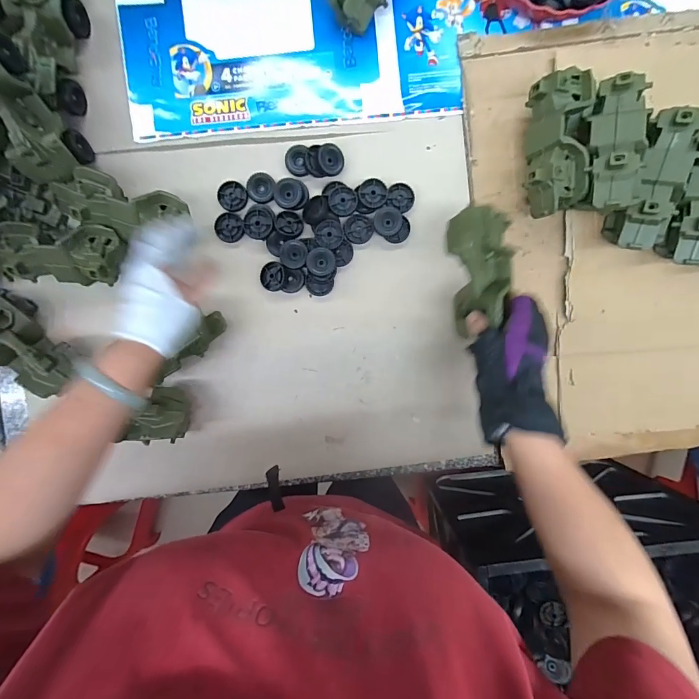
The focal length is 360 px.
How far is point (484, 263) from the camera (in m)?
0.446
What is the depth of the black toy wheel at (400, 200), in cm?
56.1
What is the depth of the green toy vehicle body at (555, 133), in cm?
51.7
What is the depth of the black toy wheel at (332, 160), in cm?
54.6
